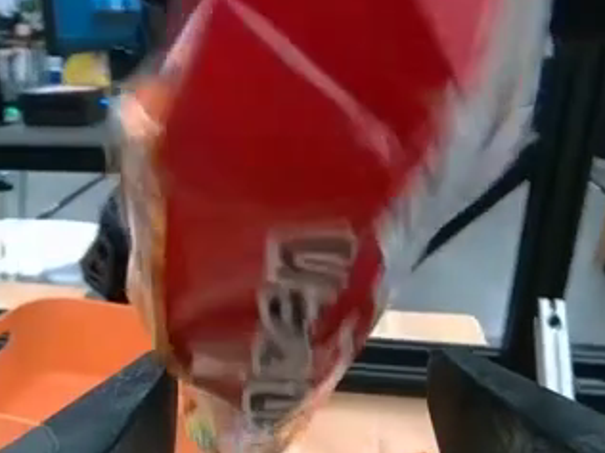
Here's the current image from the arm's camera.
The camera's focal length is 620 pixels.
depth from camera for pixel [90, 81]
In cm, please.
109.2 centimeters.
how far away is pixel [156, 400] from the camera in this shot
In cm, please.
8.4 centimeters.
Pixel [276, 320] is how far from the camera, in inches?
3.1 inches.
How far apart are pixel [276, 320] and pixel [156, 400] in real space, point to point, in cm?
2.2 centimeters.
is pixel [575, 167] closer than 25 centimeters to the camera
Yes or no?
No.
